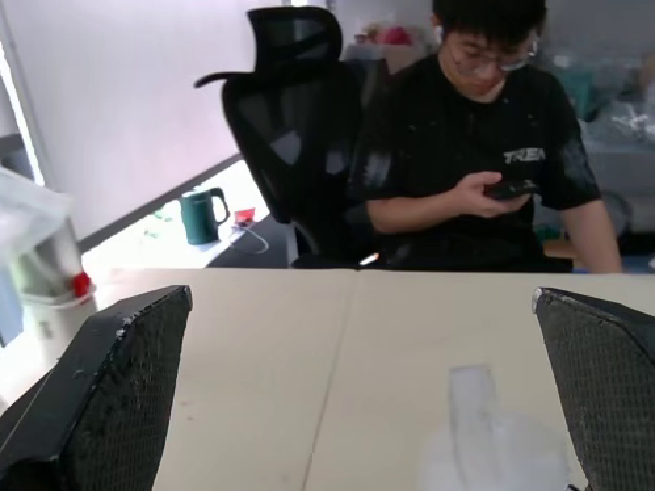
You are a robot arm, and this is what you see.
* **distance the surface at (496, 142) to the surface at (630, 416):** 104 centimetres
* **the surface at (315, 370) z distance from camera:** 51 centimetres
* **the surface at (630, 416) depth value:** 7 centimetres
